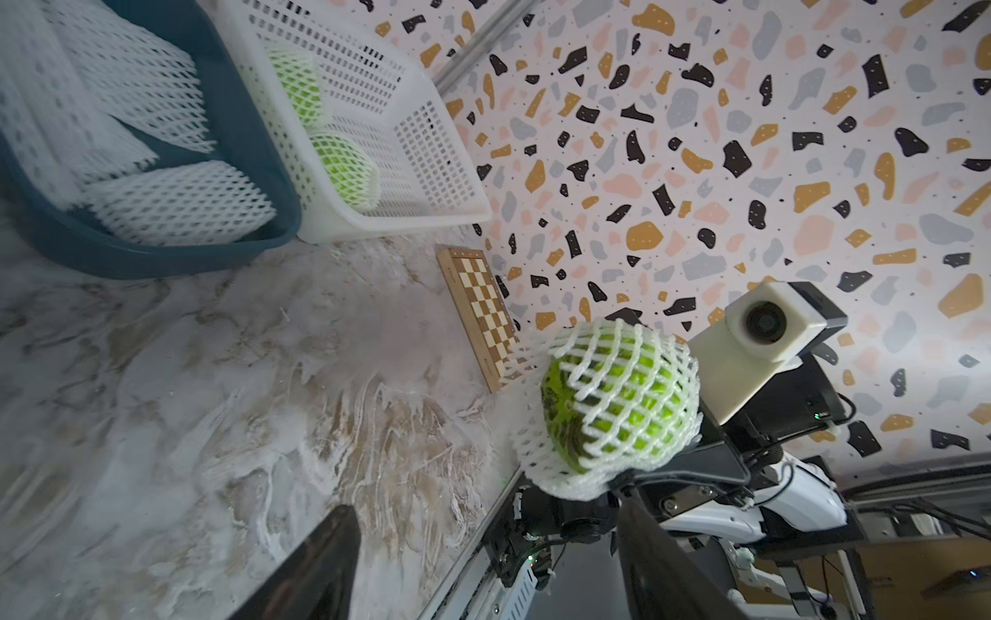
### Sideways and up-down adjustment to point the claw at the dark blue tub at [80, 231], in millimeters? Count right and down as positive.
[-222, -45]

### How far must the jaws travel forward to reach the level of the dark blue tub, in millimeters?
127

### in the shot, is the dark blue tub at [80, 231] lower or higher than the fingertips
higher

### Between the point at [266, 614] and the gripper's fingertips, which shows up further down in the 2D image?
the point at [266, 614]

